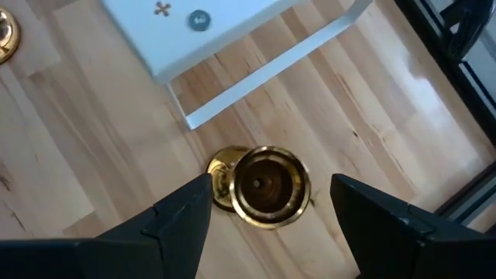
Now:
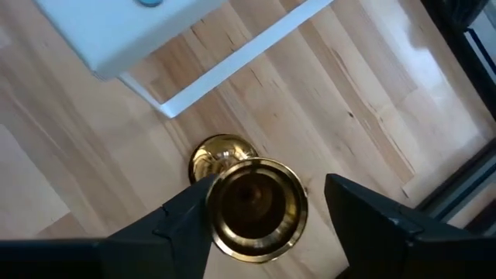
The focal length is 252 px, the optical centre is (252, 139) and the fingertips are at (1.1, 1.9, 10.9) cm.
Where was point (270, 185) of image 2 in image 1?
[279, 174]
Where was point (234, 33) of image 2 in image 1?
[251, 59]
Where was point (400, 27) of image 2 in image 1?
[399, 57]
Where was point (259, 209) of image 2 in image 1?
[273, 194]
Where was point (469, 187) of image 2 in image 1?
[469, 207]
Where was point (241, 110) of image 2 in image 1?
[254, 126]
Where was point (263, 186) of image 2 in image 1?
[273, 175]
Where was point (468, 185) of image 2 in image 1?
[468, 205]
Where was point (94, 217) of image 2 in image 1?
[116, 217]
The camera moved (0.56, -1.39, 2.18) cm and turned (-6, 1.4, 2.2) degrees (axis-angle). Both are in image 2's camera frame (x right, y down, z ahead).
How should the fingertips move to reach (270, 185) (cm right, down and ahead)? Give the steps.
Match in image 1: (279, 174)
Lens distortion: small
Corrected for the turn = (279, 174) rotated by (6, -1.4, -2.2) degrees = (273, 146)
Parallax in y = 146 − 185 = -39 px
Pixels from centre = 146 − 139 = 7 px
Depth = (focal length × move down − pixels from centre × move ahead) / parallax = (252 × (-1.39) − 7 × 2.18) / (-39) = (-350.28 − 15.26) / (-39) = -365.54 / (-39) = 9.4 cm
Right of the camera = (x − centre x) × depth / focal length = (270 − 252) × 9.4 / 252 = 0.7 cm
Down from the camera = (y − centre y) × depth / focal length = (185 − 139) × 9.4 / 252 = 1.7 cm
From the fingertips = (right, down, depth) − fingertips = (0.7, 1.7, 9.4) − (1.1, 1.9, 10.9) = (-0.4, -0.2, -1.5) cm
Is that point where the fingertips would close? yes
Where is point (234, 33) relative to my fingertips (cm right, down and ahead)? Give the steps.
Match in image 1: (251, 59)
Lens distortion: small
Corrected for the turn = (251, 59) rotated by (6, -1.4, -2.2) degrees = (241, 29)
Parallax in x = 241 − 234 = 7 px, too small to triangulate
Depth by eye ≈ 24.0 cm
Right of the camera = (x − centre x) × depth / focal length = (234 − 252) × 24.0 / 252 = -1.7 cm
Down from the camera = (y − centre y) × depth / focal length = (33 − 139) × 24.0 / 252 = -10.1 cm
From the fingertips = (right, down, depth) − fingertips = (-1.7, -10.1, 24.0) − (1.1, 1.9, 10.9) = (-2.8, -12.0, 13.1) cm
Is that point where the fingertips would close? no
